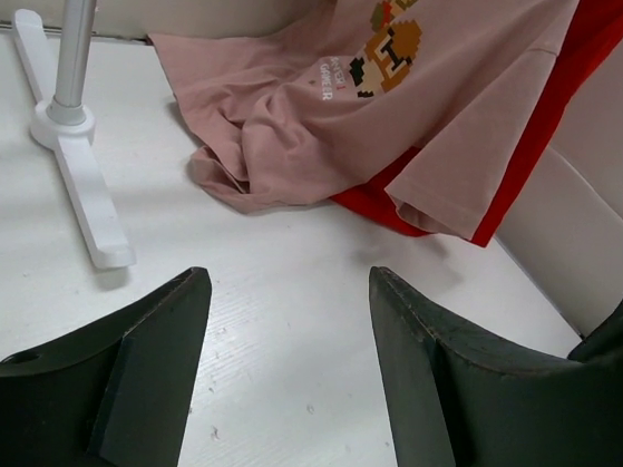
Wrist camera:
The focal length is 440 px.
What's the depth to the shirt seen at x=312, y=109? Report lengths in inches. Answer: Looks like 23.1 inches.
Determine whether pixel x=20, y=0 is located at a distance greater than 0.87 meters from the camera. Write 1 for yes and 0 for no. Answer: 0
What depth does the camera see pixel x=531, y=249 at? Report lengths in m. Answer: Estimated at 0.741 meters.
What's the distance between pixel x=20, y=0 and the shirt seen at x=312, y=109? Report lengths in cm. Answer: Approximately 38.7 centimeters.
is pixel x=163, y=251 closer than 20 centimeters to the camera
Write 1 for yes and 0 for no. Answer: 0
